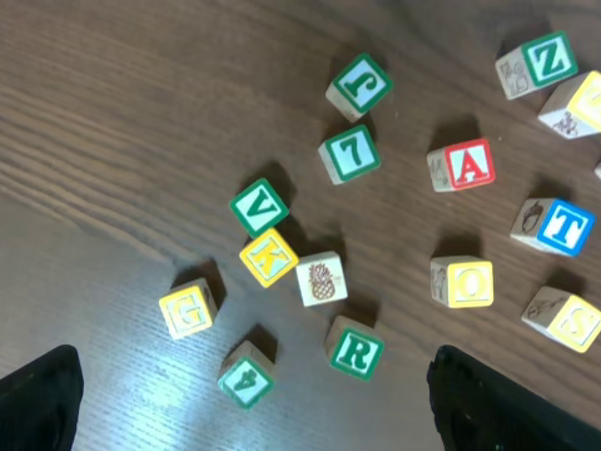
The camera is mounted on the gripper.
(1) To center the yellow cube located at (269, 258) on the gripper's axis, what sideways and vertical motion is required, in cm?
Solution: It's 1.3 cm to the right and 6.8 cm down in the gripper's frame.
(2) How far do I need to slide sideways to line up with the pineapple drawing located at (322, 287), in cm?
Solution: 4.8 cm to the right.
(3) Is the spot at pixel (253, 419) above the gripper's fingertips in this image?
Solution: No.
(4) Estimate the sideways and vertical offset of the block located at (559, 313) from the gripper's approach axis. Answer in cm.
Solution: The sideways and vertical offset from the gripper's axis to the block located at (559, 313) is 20.6 cm to the right and 9.9 cm down.
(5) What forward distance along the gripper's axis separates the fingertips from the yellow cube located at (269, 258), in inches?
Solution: That'd be 6.5 in.
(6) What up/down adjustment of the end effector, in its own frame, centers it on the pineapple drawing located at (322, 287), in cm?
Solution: Move 8.5 cm down.
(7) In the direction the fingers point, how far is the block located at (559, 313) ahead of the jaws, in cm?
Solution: 14.6 cm ahead.
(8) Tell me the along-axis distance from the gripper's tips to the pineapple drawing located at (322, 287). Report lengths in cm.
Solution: Around 15.7 cm to go.
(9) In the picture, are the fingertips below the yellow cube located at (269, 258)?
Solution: Yes.
